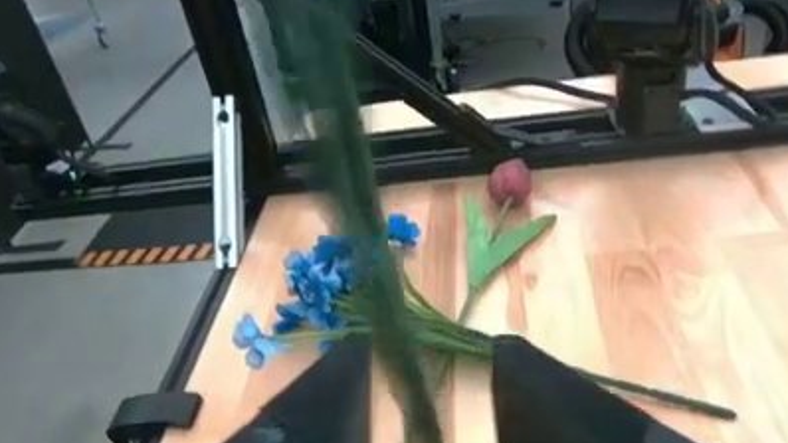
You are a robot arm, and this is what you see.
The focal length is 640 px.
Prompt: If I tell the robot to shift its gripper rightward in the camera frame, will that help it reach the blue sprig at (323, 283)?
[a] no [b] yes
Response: a

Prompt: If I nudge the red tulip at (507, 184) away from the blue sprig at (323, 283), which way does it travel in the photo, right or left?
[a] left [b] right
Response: b

